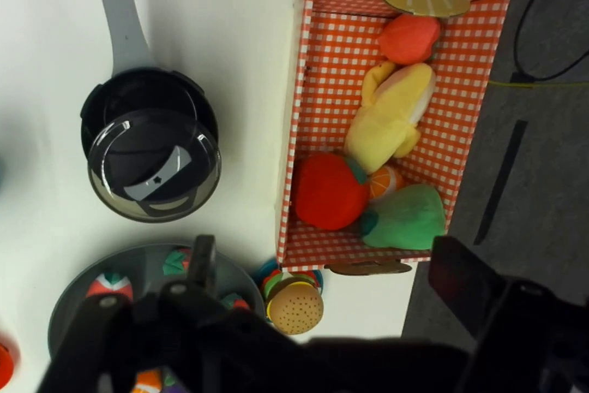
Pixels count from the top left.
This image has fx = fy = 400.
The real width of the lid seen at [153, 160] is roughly 11 cm.
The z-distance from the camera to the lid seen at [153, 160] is 33 cm.
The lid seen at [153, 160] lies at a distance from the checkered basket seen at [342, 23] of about 24 cm.
